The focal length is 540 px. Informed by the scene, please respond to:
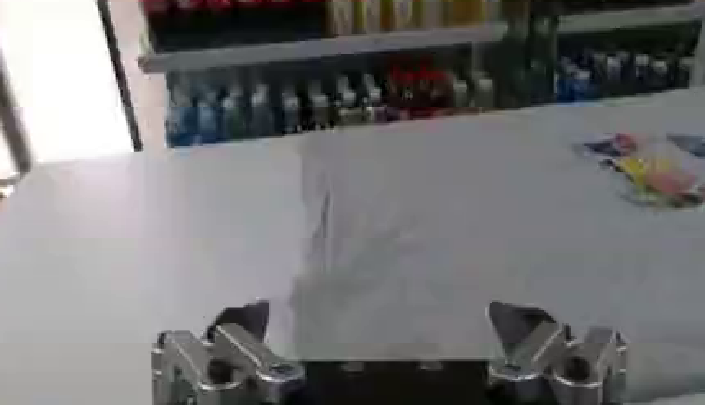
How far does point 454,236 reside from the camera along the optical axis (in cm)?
39.9

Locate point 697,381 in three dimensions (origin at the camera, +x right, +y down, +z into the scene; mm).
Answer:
(173, 89, 274)

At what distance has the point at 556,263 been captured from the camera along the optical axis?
1.200 ft

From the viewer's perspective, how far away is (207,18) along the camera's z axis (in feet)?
4.074

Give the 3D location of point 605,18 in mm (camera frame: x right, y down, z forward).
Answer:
(622, -452, 1308)

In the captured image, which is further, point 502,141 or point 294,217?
point 502,141

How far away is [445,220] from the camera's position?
1.378 ft

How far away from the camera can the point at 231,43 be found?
1242mm

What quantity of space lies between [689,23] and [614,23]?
388 mm

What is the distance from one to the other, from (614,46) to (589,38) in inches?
2.78

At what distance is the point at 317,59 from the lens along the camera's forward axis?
153.8 cm

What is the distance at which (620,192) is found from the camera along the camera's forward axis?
0.439 m

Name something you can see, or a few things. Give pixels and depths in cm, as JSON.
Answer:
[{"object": "shirt", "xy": [546, 215], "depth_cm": 41.7}]

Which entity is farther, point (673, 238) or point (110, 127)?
point (110, 127)

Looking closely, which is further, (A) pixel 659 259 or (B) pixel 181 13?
(B) pixel 181 13

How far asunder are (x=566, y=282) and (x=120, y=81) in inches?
43.07

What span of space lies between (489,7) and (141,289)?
3.849ft

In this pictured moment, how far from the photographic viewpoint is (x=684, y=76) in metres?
1.404
